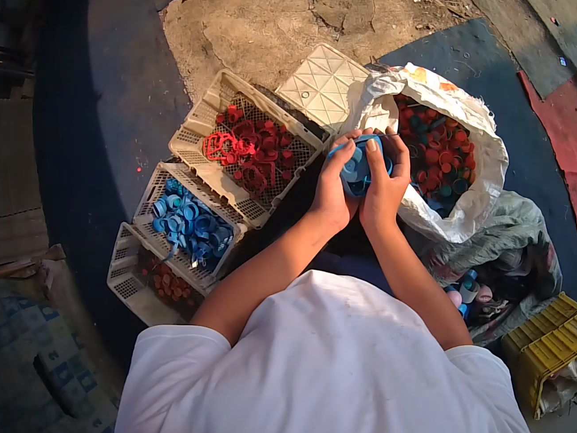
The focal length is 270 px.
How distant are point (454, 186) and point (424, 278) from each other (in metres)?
0.35

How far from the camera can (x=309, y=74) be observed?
1.05m

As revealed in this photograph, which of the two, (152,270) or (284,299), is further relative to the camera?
(152,270)

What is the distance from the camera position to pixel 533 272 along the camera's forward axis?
1.939 ft

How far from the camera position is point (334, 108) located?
3.501ft

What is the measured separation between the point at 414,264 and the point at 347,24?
1.54 metres

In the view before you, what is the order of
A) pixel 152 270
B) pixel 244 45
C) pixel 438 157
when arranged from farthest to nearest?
pixel 244 45, pixel 152 270, pixel 438 157

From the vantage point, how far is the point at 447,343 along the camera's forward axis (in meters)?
0.33

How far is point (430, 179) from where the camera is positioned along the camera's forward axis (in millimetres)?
615

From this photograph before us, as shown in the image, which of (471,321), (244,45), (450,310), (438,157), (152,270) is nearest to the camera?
(450,310)

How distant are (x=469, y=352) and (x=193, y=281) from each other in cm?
87.7

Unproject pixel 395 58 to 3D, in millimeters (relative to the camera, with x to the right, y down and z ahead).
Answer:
(579, -898, 1260)

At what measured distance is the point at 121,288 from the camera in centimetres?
108.1

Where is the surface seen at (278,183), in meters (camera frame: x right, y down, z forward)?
(-0.038, -0.124, 1.012)

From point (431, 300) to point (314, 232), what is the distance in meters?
0.21

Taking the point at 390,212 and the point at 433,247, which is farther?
the point at 433,247

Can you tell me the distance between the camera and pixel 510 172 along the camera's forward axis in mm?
1211

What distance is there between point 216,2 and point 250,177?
4.610ft

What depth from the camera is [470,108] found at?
17.38 inches

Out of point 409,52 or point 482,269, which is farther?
point 409,52

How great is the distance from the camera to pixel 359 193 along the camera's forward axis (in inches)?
16.26

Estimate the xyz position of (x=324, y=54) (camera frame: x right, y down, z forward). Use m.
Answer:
(0.140, -0.707, 1.034)

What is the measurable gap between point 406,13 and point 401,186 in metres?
1.54
